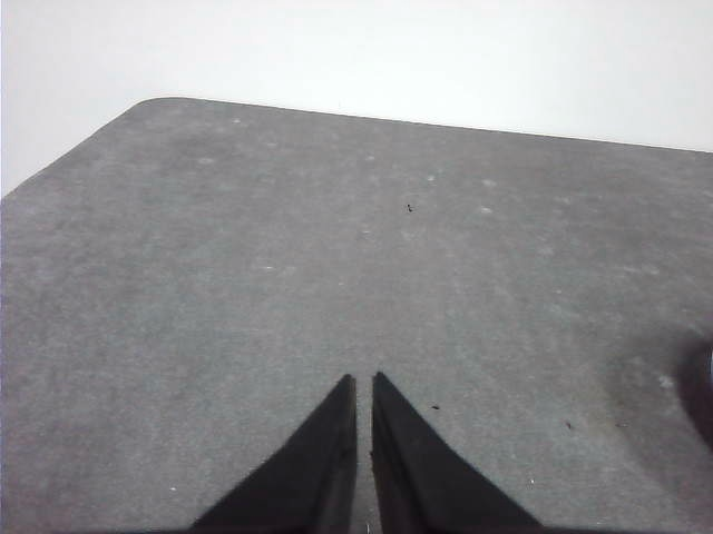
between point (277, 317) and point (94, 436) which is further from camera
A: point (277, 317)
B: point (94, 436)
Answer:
A
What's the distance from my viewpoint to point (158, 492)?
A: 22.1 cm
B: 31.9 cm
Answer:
A
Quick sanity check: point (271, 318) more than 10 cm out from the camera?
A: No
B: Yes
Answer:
B
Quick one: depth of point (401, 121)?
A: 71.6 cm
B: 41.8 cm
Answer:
A
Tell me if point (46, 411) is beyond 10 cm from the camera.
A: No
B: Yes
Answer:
B
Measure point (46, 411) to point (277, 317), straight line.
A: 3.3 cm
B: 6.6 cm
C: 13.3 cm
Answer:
C
